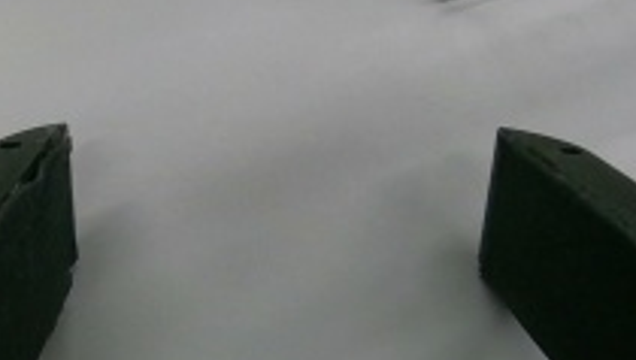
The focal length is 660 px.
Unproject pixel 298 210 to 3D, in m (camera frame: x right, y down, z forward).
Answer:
(-0.004, 0.005, 0.113)

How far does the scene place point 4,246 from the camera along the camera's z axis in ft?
0.219

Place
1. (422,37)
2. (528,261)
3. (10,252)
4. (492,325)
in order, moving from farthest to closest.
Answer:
(422,37), (492,325), (528,261), (10,252)

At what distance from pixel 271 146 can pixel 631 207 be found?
0.194ft

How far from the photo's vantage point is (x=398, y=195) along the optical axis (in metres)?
0.117

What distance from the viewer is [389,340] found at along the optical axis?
10.5 cm

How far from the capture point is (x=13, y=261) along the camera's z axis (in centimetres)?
6.9

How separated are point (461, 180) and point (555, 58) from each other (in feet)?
0.114

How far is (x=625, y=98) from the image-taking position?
5.19 inches

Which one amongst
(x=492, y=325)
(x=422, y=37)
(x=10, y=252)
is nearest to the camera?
(x=10, y=252)

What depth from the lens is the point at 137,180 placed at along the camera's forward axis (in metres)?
0.111

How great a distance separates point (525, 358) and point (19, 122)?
9.3 cm

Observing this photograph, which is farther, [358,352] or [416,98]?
[416,98]

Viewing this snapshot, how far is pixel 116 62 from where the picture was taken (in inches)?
4.78

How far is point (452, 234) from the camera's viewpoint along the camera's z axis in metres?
0.115

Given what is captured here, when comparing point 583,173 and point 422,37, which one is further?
point 422,37

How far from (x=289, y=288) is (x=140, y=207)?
0.093 feet

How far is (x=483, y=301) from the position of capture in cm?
11.0

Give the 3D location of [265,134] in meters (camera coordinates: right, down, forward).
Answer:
(-0.010, -0.008, 0.118)

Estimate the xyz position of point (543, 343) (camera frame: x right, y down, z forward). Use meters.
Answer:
(0.027, 0.019, 0.085)

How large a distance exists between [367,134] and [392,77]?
0.014m

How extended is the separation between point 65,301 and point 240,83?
51mm

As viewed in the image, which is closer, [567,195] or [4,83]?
[567,195]
